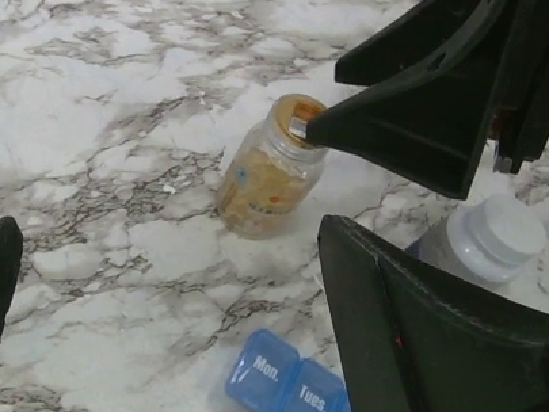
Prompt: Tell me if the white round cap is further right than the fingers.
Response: Yes.

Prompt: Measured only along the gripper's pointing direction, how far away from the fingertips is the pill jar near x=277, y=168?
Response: 10.4 cm.

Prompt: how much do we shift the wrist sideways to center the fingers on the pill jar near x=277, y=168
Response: Right 5.3 cm.

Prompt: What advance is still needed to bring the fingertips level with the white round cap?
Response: 7.5 cm.

